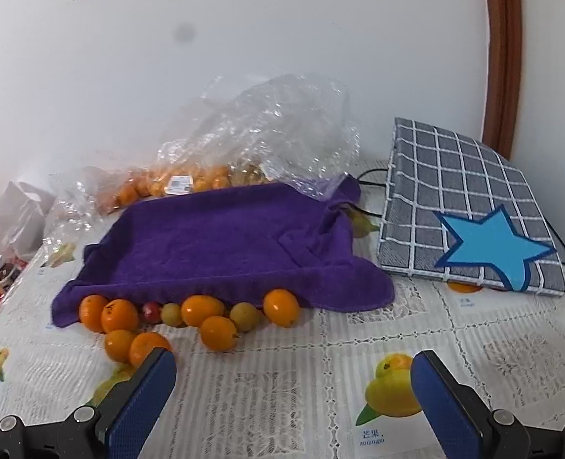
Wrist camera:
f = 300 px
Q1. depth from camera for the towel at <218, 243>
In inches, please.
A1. That's 15.6 inches.

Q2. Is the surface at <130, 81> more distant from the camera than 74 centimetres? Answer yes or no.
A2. No.

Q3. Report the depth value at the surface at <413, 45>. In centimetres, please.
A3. It's 47.1 centimetres away.

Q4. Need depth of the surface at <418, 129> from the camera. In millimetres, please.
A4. Roughly 467 millimetres.

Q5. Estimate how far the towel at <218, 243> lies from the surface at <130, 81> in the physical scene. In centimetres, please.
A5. ~42.0 centimetres

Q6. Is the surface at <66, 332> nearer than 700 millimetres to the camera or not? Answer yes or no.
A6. Yes.

